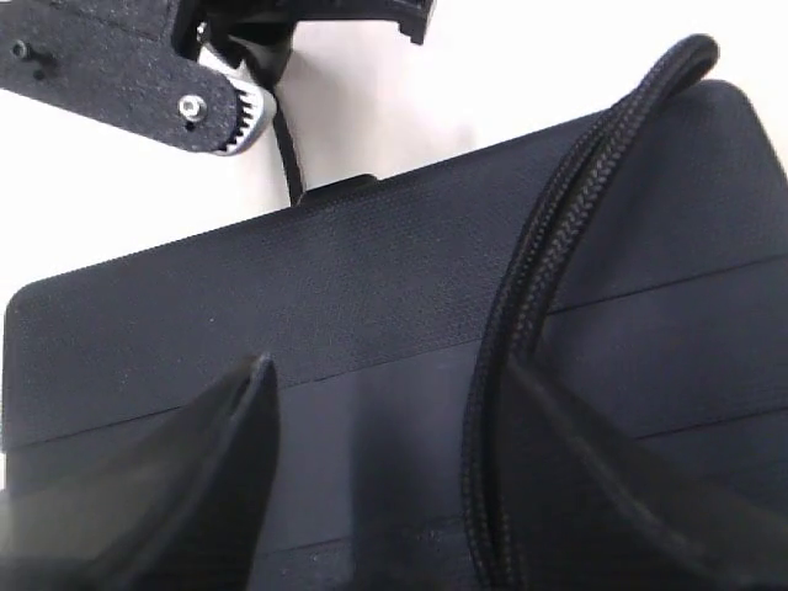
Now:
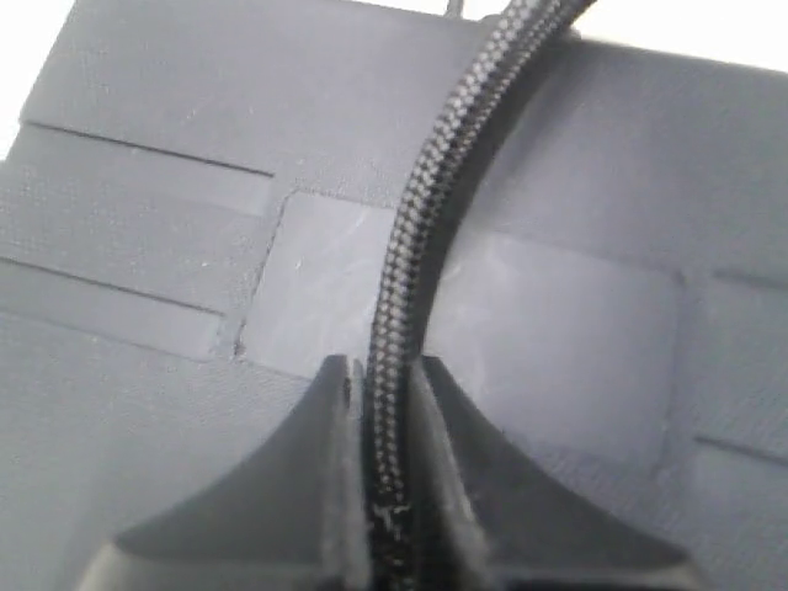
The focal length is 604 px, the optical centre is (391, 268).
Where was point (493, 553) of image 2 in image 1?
on the gripper
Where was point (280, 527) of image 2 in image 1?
on the gripper
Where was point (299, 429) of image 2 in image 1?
on the gripper
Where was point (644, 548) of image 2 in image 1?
on the gripper
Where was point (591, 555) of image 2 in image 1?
on the gripper
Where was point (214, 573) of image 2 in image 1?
on the gripper
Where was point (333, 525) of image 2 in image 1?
on the gripper
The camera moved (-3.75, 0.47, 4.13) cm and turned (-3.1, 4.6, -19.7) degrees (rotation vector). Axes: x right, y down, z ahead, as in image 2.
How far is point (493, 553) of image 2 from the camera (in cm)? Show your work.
Same point in image 1: it moves with the camera, so can't triangulate
Estimated depth ≈ 5.4 cm
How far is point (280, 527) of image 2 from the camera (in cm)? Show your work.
Same point in image 1: it moves with the camera, so can't triangulate
Estimated depth ≈ 6.0 cm
